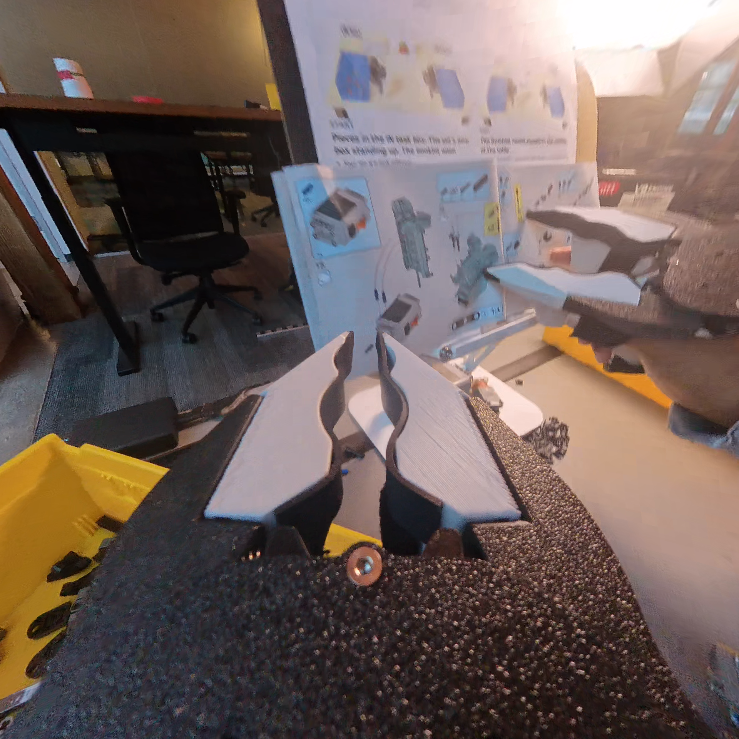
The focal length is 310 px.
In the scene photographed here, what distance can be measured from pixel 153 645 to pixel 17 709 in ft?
0.99

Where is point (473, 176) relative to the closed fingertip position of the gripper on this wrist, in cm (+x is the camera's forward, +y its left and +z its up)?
(8.1, -7.9, 13.0)

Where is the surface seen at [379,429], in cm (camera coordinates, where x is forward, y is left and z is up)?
(38.8, -1.3, -7.5)

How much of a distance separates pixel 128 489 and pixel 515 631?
0.30m

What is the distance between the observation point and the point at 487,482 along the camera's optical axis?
71 mm

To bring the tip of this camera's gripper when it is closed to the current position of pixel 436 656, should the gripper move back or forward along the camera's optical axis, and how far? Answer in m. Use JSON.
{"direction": "back", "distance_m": 0.110}

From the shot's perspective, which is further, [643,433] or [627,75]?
[627,75]

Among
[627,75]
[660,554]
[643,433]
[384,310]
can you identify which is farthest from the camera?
[627,75]

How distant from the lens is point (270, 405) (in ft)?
0.30

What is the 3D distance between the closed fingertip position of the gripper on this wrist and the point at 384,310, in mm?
66

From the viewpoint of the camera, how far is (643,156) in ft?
1.66

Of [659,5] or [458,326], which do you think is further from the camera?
[659,5]

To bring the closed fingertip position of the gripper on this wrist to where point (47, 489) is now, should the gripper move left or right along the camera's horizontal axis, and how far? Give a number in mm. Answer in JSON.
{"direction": "left", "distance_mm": 257}

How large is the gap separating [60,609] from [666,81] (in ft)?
3.12

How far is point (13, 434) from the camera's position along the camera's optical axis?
3.934 feet

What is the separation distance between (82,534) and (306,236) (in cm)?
33.0

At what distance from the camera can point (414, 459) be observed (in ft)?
0.25

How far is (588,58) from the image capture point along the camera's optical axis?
482mm

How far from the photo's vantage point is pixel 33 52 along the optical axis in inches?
82.02

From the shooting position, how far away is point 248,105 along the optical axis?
190.6 cm

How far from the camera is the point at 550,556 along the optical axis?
5.7 cm

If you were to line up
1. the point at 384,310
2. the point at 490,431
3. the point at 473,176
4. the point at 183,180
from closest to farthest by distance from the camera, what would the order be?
1. the point at 490,431
2. the point at 384,310
3. the point at 473,176
4. the point at 183,180

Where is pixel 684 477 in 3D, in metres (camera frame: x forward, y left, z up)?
(0.343, -0.349, -0.120)

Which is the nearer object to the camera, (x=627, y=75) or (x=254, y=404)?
(x=254, y=404)

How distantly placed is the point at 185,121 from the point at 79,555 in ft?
4.67

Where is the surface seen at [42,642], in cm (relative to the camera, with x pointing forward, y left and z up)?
(22.3, 23.5, -19.7)

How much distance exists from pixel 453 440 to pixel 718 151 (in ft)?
2.46
